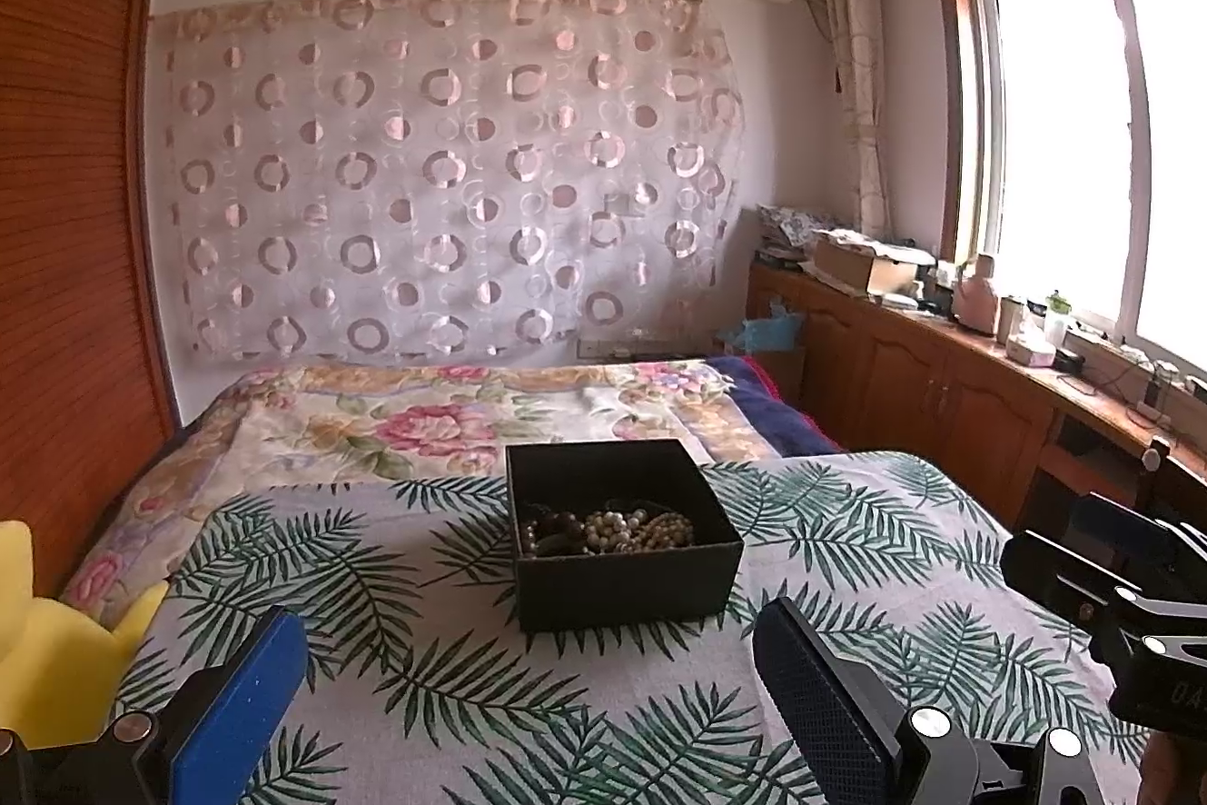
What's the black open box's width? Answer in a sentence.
The black open box is roughly 13.7cm across.
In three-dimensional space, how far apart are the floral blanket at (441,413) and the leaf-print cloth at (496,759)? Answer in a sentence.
The straight-line distance between the floral blanket and the leaf-print cloth is 108.5cm.
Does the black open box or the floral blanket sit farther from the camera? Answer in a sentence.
Of the black open box and the floral blanket, the more distant from the viewpoint is the floral blanket.
